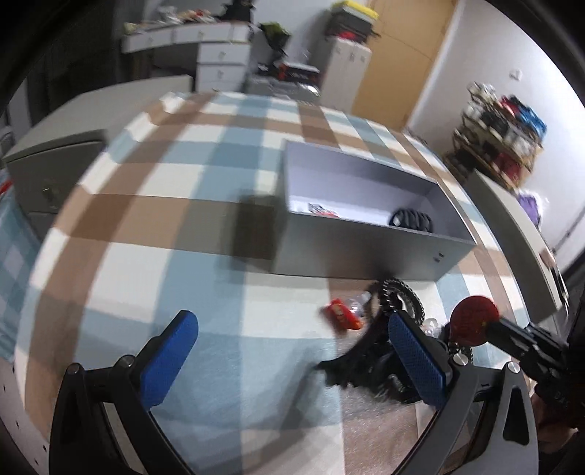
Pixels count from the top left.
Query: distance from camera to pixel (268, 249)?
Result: 18.4 centimeters
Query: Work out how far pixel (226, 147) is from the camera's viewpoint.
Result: 27.0 centimeters
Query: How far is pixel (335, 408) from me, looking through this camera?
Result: 11.7 centimeters
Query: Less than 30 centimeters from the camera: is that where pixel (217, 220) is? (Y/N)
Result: Y
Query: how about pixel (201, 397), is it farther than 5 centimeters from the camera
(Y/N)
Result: Y
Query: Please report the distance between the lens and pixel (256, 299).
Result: 15.5 centimeters
